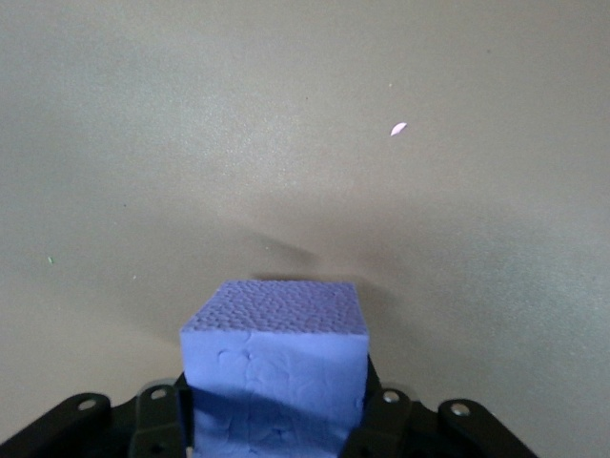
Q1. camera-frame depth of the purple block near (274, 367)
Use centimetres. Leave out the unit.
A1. 11.4

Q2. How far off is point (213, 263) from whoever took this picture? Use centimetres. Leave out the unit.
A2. 20.5

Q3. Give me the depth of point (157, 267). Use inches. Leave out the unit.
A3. 8.2

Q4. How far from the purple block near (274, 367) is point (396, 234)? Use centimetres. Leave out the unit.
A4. 10.8

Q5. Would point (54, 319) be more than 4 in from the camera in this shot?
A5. yes

